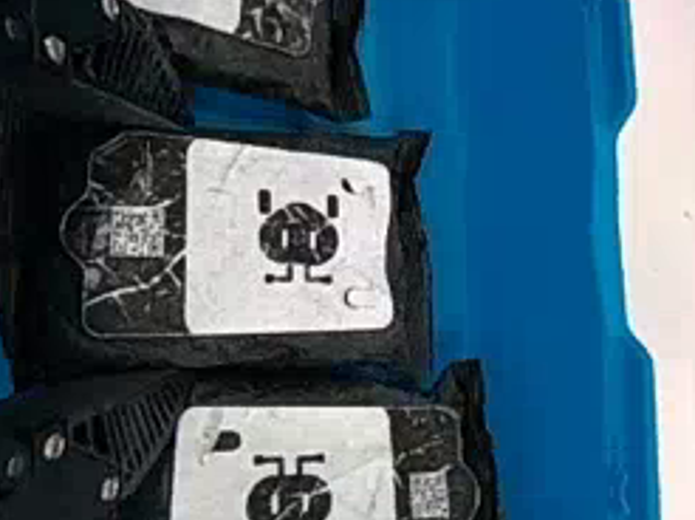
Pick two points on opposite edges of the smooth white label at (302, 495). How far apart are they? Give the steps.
Physical size ≈ 6.8 cm
Edge pixels: (173, 495), (394, 495)
Size in the image = 394 - 173 = 221 px
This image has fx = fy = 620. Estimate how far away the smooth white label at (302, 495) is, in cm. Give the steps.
Distance from the camera = focal length * physical size / size in the image = 620 * 6.8 / 221 = 19.1 cm
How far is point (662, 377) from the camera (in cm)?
33.4
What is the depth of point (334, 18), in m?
0.224
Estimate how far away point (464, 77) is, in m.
0.266
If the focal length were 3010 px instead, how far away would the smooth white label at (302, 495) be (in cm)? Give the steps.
Distance from the camera = focal length * physical size / size in the image = 3010 * 6.8 / 221 = 92.6 cm
